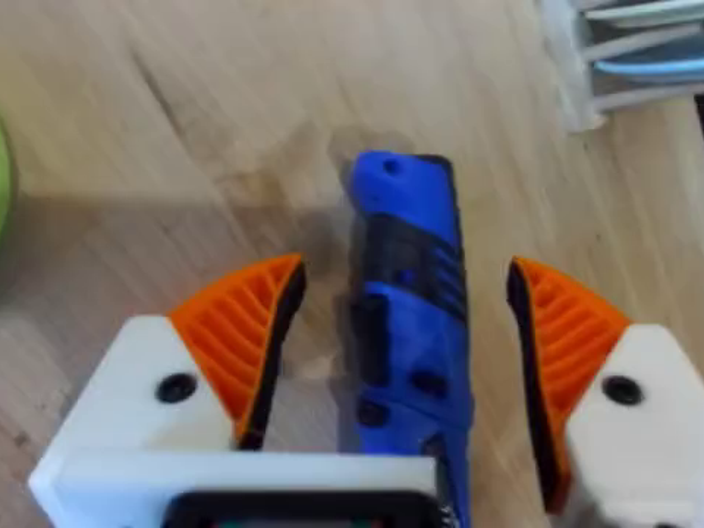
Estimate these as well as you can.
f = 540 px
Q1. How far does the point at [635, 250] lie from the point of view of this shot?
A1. Approx. 34.3 cm

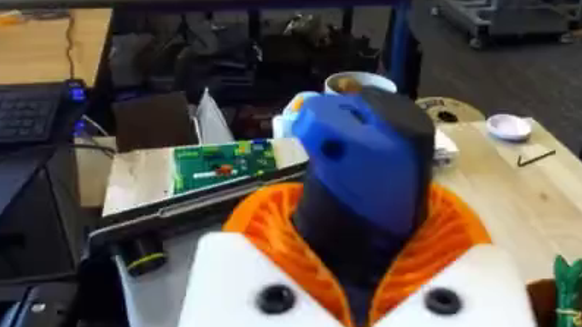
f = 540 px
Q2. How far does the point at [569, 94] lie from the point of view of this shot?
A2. Approx. 308.1 cm

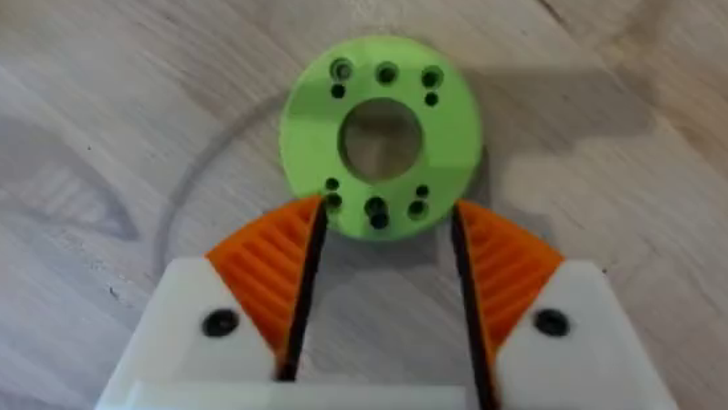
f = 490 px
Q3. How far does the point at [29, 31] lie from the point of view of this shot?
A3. Approx. 22.8 cm

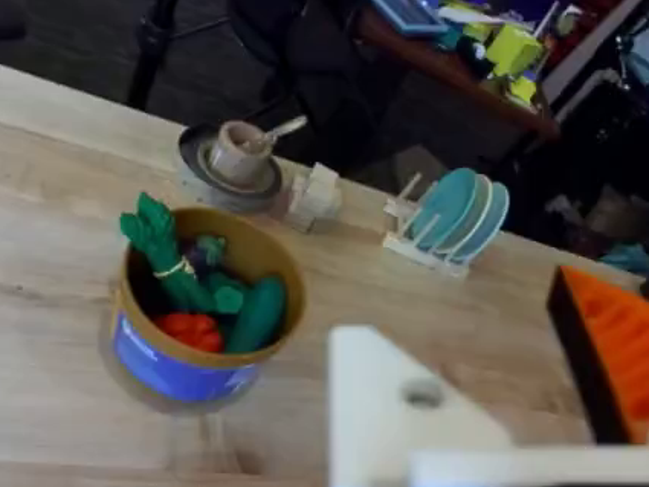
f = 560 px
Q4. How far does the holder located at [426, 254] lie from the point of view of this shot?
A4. Approx. 71.5 cm

